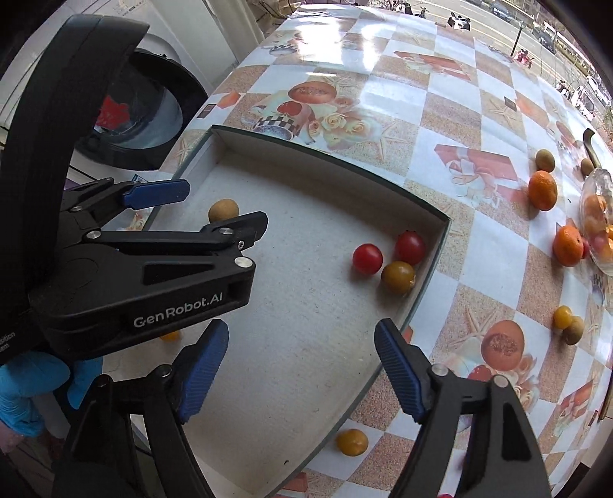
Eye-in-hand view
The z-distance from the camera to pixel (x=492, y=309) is 136mm.
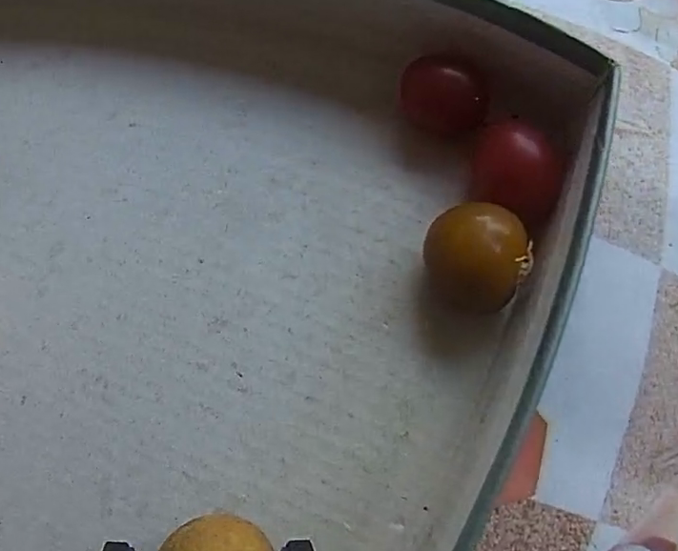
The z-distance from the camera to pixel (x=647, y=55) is 148mm.
